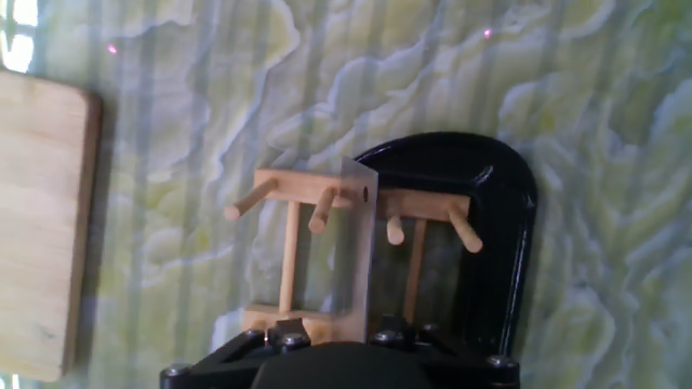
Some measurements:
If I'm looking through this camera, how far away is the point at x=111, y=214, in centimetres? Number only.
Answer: 37.7
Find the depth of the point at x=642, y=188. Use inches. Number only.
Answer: 13.7
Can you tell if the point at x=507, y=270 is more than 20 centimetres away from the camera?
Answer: yes
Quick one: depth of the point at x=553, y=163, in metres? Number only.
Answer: 0.348
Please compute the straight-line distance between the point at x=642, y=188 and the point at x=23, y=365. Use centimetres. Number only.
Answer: 49.2
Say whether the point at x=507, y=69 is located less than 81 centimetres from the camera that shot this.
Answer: yes
